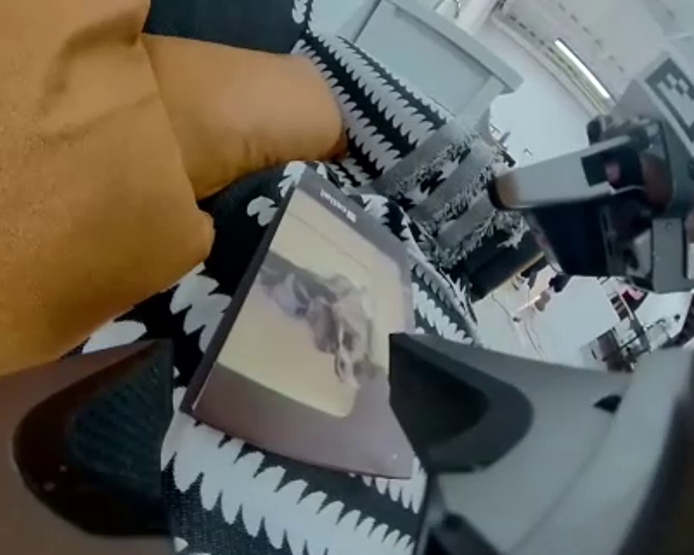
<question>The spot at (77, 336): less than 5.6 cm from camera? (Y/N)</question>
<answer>N</answer>
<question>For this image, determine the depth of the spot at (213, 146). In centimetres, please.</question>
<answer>18.8</answer>
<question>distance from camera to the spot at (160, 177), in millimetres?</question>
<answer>114</answer>
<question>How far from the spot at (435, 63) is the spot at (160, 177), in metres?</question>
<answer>0.863</answer>
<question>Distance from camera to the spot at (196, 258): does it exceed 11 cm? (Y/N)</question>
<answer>Y</answer>
